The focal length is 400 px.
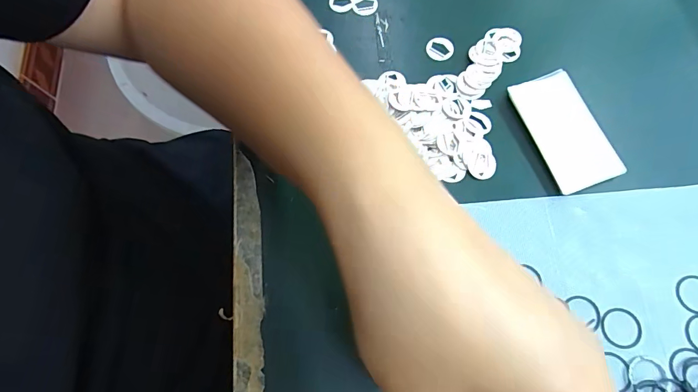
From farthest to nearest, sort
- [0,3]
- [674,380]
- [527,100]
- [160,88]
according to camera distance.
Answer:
[160,88], [527,100], [674,380], [0,3]

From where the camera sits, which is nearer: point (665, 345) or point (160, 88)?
point (665, 345)

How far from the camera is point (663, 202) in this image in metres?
0.237

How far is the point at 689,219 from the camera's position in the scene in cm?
23.4

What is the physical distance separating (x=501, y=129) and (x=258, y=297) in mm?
182

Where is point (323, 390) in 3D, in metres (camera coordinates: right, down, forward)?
(-0.014, 0.108, 0.225)

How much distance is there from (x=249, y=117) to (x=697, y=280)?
10.19 inches

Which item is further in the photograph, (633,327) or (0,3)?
(633,327)

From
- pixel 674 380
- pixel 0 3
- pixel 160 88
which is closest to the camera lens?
pixel 0 3

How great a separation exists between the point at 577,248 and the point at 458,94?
0.387 feet

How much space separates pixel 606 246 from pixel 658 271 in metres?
0.029

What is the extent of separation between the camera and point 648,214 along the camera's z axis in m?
0.236

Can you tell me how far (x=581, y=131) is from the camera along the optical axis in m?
0.250

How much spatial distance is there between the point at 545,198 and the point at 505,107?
0.065m

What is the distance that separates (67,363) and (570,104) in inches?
13.22

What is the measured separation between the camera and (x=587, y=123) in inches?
9.84

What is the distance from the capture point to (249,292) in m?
0.232

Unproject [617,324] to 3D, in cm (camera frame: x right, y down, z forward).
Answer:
(14.6, 7.0, 21.9)

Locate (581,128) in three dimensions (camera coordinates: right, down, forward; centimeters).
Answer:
(14.4, -4.2, 25.0)

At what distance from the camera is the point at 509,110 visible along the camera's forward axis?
263 millimetres

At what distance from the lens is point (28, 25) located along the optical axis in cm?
19.3

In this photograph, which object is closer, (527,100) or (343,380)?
(343,380)

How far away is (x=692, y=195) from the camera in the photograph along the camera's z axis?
0.238 meters
